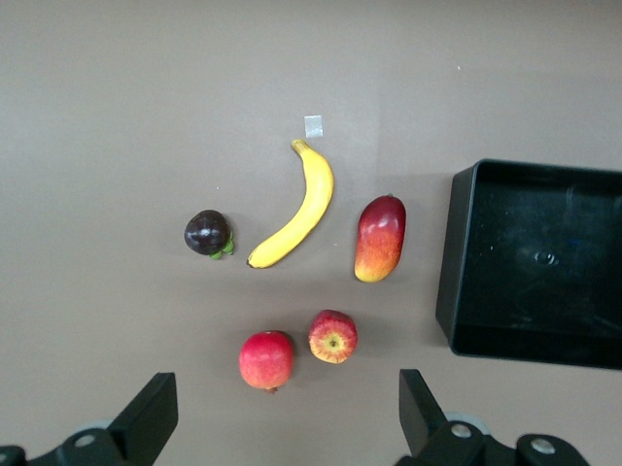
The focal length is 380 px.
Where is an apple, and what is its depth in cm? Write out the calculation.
Location: (332, 336)
Opposite edges: (327, 362), (339, 311)
Size in the image = √((339 − 327)² + (362 − 311)²) = 52 px
Real size ≈ 7.0 cm
Distance = focal length × real size / size in the image = 380 × 7.0 / 52 = 51.2 cm
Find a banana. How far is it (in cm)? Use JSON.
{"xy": [312, 208], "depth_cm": 51.1}
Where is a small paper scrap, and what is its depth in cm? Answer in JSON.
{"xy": [313, 125], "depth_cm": 53.0}
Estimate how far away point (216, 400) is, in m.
0.585
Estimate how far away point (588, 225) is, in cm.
53.6
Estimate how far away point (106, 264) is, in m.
0.562
